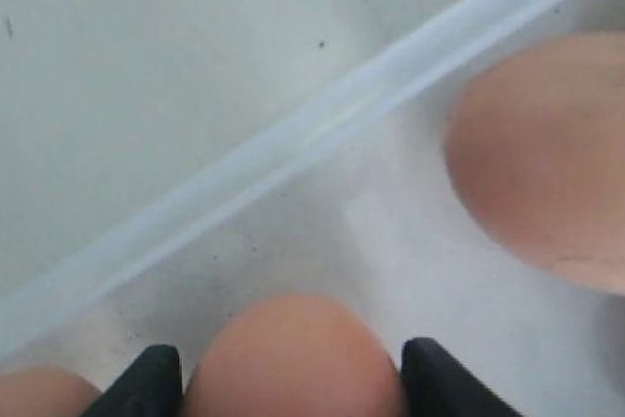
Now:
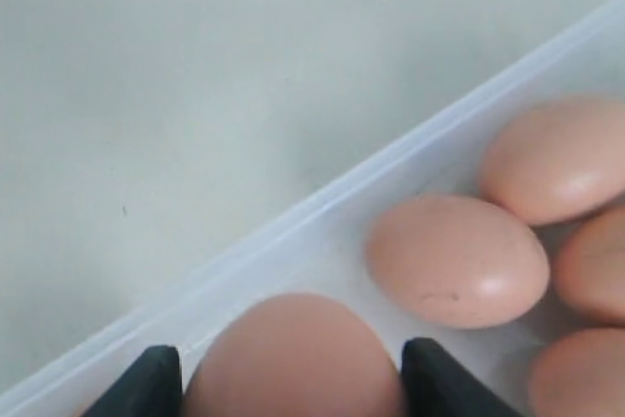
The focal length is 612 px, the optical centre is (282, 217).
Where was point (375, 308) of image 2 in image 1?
[445, 218]
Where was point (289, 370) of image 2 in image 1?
moved
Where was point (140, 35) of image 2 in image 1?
out of view
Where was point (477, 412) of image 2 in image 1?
on the gripper
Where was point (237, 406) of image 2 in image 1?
moved
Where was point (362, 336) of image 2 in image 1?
moved
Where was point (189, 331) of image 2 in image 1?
[134, 248]
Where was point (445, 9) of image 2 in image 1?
out of view
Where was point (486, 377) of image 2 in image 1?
[612, 333]
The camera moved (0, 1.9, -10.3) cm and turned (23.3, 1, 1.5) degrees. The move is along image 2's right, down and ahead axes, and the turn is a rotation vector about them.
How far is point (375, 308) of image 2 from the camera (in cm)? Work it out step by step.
Match in image 1: (445, 218)
Lens distortion: small
Without the rotation = (445, 218) rotated by (-23.3, -1, -1.5) degrees = (451, 476)
Shift in y = 476 − 308 = 168 px
Pixels from centre = 476 − 217 = 259 px
Depth = (focal length × move down − pixels from centre × move ahead) ÷ shift = (612 × 1.9 − 259 × (-10.3)) ÷ 168 = (1162.8 − (-2667.7)) ÷ 168 = 3830.5 ÷ 168 = 22.8 cm
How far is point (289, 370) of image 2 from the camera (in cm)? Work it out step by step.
Match in image 1: it moved, so can't triangulate
Depth ≈ 9.4 cm
